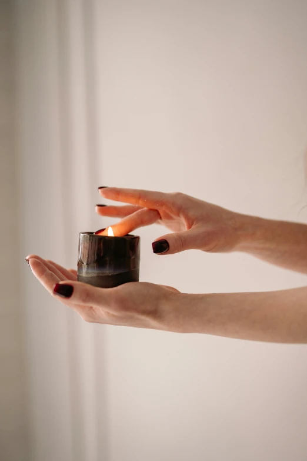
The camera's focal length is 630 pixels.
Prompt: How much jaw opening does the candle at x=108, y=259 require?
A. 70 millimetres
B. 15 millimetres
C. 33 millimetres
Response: A. 70 millimetres

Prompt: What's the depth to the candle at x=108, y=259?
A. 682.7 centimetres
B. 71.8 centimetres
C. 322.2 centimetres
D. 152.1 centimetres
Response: B. 71.8 centimetres

